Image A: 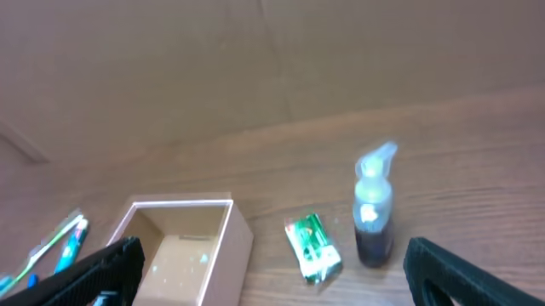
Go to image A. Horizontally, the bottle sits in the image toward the right.
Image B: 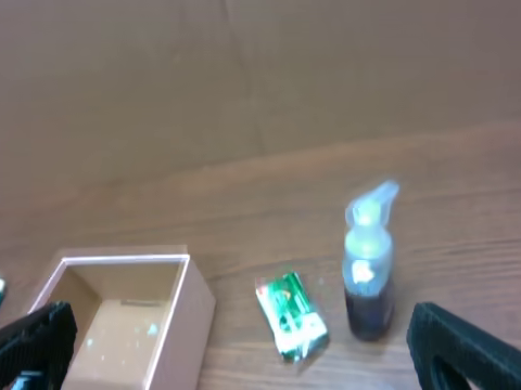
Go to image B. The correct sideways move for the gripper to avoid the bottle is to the left.
